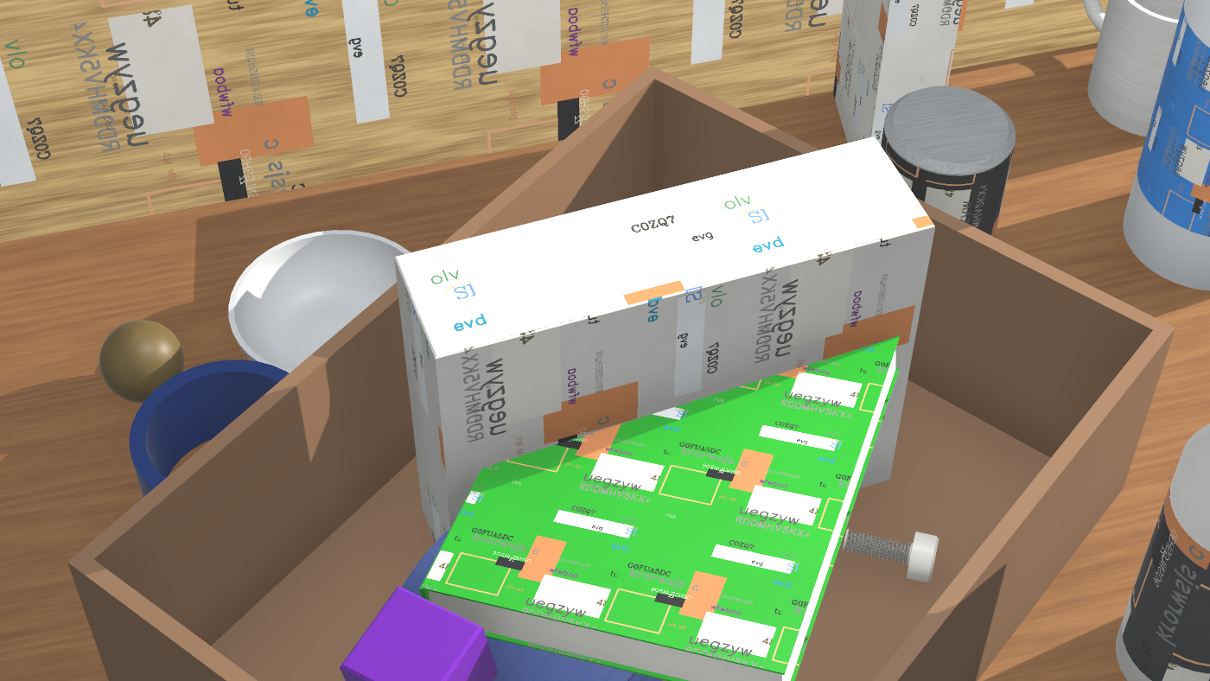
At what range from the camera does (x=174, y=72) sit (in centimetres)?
133.7

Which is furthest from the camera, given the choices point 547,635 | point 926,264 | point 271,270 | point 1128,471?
point 271,270

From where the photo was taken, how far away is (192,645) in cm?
77.4

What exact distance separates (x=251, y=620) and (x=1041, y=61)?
60.1 cm

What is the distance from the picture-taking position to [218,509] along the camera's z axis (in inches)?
33.91

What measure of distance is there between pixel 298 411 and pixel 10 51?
0.53 metres

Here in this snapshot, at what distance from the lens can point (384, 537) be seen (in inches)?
37.57

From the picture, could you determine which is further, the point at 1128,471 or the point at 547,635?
the point at 1128,471

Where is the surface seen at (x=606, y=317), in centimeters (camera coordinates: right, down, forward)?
(0.1, -1.0, 81.2)

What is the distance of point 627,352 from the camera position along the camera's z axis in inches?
32.79

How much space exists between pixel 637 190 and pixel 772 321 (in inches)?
8.59

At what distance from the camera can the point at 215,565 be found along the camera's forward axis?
2.893 feet

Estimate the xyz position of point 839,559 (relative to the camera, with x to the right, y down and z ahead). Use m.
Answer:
(0.114, 0.107, 0.946)

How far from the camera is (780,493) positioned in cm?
83.1

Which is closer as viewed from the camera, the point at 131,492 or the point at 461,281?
the point at 461,281

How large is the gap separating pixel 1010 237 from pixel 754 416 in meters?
0.30

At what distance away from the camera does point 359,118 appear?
1412 millimetres
